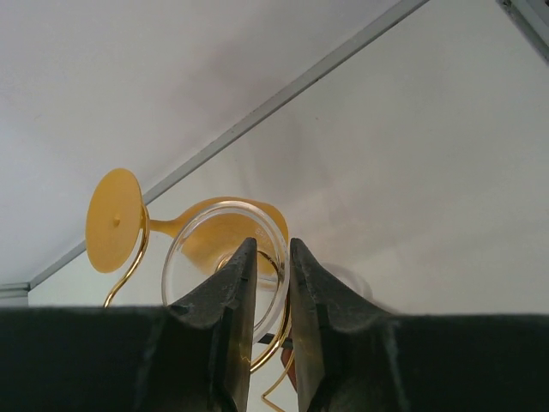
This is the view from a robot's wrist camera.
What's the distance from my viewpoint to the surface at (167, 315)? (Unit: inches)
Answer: Roughly 1.4 in from the viewpoint.
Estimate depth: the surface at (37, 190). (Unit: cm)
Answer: 54.4 cm.
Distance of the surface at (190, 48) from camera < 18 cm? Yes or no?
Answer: No
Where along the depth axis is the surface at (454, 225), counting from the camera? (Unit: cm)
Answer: The surface at (454, 225) sits about 35.2 cm away.
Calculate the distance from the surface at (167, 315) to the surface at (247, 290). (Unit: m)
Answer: Around 0.059 m.
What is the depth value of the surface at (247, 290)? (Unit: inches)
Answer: Approximately 3.7 in.
